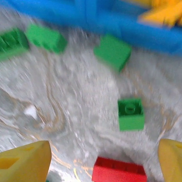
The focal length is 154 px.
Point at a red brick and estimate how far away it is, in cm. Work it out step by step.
Location: (119, 172)
Edge pixels: (92, 170), (144, 170)
Size in pixels = 144 − 92 = 52 px
Real size ≈ 6.3 cm
Distance from the camera = focal length × real size / size in pixels = 154 × 6.3 / 52 = 18.7 cm
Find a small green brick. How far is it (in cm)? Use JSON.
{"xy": [131, 114], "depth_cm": 19.3}
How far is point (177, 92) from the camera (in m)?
0.21
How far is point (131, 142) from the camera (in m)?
0.21
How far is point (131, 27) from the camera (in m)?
0.17
